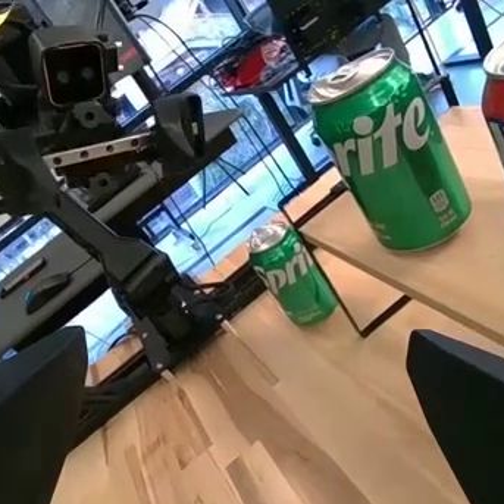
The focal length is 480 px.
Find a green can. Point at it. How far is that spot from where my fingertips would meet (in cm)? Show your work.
Where the fingertips would meet: at (261, 345), depth ≈ 10.9 cm
Green can: at (373, 115), depth ≈ 27.3 cm
Ahead = object depth - fingertip depth = 27.3 - 10.9 = 16.4 cm
Right of the fingertips ≈ 8.1 cm
Down from the fingertips ≈ -10.4 cm
Distance = √(ahead² + right² + down²) = √(16.4² + 8.1² + (-10.4)²) = 21.0 cm
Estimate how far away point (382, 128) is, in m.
0.276
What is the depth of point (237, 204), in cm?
341.4
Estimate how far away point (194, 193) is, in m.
3.538
